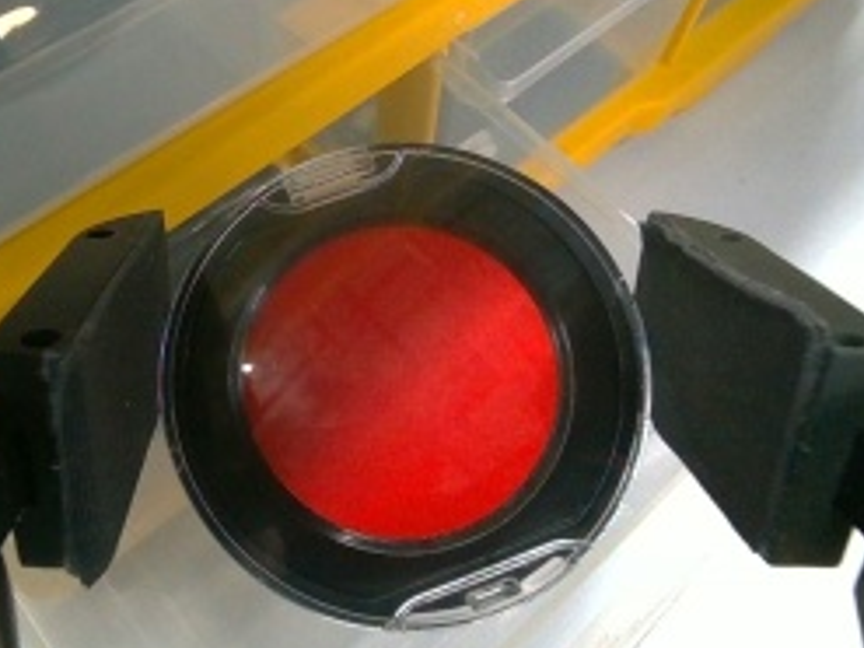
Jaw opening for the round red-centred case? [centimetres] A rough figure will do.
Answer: ~6 centimeters
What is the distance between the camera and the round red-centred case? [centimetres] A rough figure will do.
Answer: ~9 centimeters
